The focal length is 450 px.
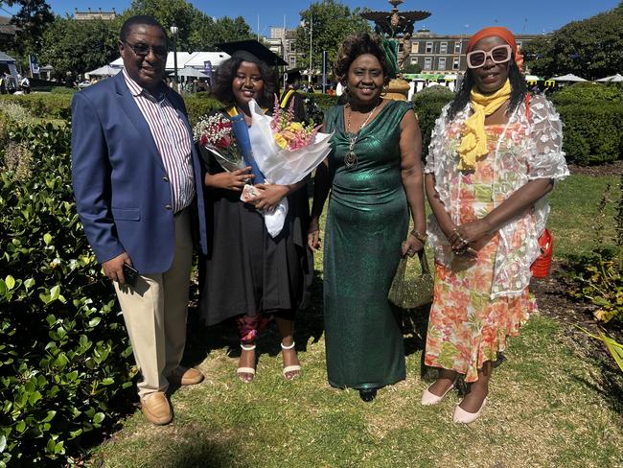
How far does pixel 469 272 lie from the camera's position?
2582 millimetres

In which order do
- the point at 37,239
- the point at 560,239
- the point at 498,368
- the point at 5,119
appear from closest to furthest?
the point at 37,239 → the point at 498,368 → the point at 560,239 → the point at 5,119

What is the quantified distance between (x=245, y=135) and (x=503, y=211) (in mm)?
1552

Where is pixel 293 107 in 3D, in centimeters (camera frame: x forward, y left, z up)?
(300, 12, 84)

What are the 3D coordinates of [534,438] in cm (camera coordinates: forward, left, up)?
(278, -138, -126)

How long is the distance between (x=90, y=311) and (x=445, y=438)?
7.50 ft

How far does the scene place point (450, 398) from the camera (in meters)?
3.12

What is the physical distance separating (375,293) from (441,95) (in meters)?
13.1

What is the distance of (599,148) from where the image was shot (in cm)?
1107

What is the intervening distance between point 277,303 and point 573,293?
317 cm

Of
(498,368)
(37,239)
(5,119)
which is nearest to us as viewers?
(37,239)

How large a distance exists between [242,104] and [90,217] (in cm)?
117

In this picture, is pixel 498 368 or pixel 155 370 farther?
pixel 498 368

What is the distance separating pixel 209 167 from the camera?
293cm

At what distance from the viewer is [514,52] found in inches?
89.9

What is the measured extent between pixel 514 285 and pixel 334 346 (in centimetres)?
124

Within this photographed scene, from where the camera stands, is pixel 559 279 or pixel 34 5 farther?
pixel 34 5

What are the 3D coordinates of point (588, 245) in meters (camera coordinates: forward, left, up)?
(5.96, -3.68, -0.16)

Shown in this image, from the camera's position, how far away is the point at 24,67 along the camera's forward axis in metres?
71.7

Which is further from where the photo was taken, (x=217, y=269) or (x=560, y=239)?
(x=560, y=239)

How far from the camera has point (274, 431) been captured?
9.30 feet

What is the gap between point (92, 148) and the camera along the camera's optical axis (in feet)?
7.36

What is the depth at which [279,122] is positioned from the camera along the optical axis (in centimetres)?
269
